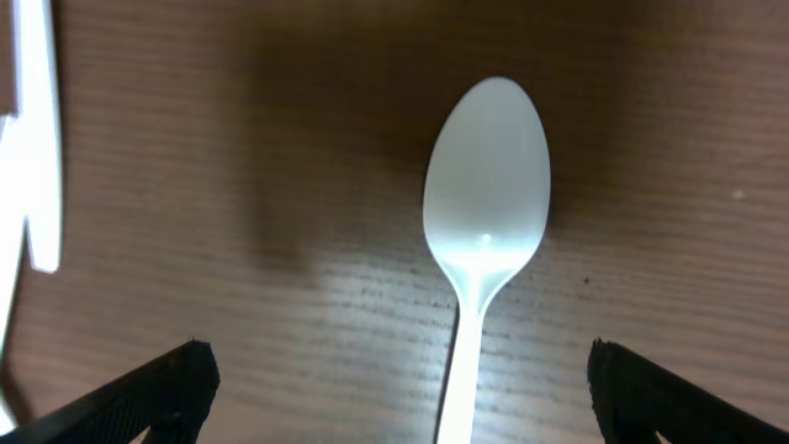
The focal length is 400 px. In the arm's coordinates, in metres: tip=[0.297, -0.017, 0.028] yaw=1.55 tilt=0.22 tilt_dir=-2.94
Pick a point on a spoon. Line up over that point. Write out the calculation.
Spoon: pixel (488, 172)
Where the gripper would land: (400, 295)
Gap right in the picture ≈ 0.025 m
Gap up in the picture ≈ 0.043 m
Picture right, in the arm's axes = (cos(yaw), sin(yaw)) = (cos(1.55), sin(1.55)) = (0.021, 1.000)
Picture up, in the arm's axes = (-sin(yaw), cos(yaw)) = (-1.000, 0.021)
Move = gap right × picture right + gap up × picture up = 0.025 × (0.021, 1.000) + 0.043 × (-1.000, 0.021) = (-0.042, 0.026) m
Goal = tip + move = (0.297, -0.017) + (-0.042, 0.026) = (0.255, 0.009) m
Distance to move = √((-0.042)² + 0.026²) = 0.049 m
Already lined up (within 0.02 m)? 0.049 ≥ 0.02, so no
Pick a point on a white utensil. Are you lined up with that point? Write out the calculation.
White utensil: pixel (31, 128)
Where the gripper would land: (400, 295)
Gap right in the picture ≈ -0.118 m
Gap up in the picture ≈ 0.054 m
Picture right, in the arm's axes = (cos(yaw), sin(yaw)) = (cos(1.55), sin(1.55)) = (0.021, 1.000)
Picture up, in the arm's axes = (-sin(yaw), cos(yaw)) = (-1.000, 0.021)
Move = gap right × picture right + gap up × picture up = -0.118 × (0.021, 1.000) + 0.054 × (-1.000, 0.021) = (-0.056, -0.117) m
Goal = tip + move = (0.297, -0.017) + (-0.056, -0.117) = (0.241, -0.134) m
Distance to move = √((-0.056)² + (-0.117)²) = 0.130 m
Lined up (within 0.02 m)? 0.130 ≥ 0.02, so no
